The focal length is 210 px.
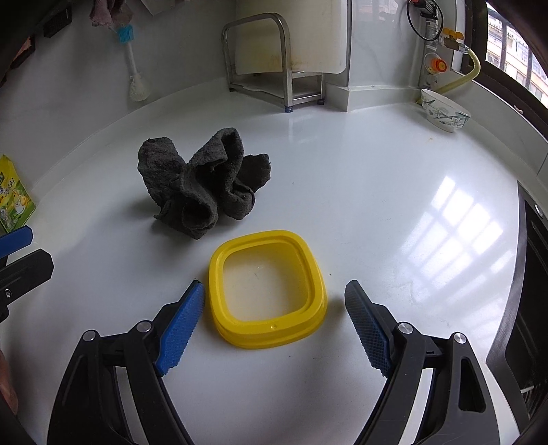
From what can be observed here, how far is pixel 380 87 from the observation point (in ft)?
0.959

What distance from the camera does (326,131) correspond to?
0.800 ft

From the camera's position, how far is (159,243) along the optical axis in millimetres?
152

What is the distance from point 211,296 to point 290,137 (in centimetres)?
20.5

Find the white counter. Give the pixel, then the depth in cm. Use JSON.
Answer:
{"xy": [376, 191], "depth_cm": 17.4}

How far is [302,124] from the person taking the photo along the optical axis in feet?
0.848

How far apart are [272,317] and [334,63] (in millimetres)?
268

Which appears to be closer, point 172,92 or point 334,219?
point 334,219

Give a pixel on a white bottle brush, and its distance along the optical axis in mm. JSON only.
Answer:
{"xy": [137, 82], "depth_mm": 262}

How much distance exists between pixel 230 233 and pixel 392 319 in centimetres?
12.1

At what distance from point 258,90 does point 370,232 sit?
0.319m

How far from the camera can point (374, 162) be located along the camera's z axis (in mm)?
202

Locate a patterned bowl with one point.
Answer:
(445, 109)

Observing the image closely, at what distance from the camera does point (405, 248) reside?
13.8 cm

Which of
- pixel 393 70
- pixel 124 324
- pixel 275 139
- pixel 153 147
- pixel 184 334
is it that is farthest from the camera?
pixel 393 70

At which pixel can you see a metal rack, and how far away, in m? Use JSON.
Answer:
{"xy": [286, 68], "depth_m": 0.226}

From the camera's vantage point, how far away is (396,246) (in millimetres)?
139

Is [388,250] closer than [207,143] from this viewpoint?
No

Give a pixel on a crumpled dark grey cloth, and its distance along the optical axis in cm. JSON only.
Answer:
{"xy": [202, 181], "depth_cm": 11.0}

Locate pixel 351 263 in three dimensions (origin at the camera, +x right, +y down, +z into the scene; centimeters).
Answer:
(5.2, 2.0, 13.4)

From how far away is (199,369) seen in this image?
9.8cm

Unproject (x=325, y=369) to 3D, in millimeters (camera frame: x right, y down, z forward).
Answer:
(28, 75, 96)

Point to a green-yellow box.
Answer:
[13, 195]
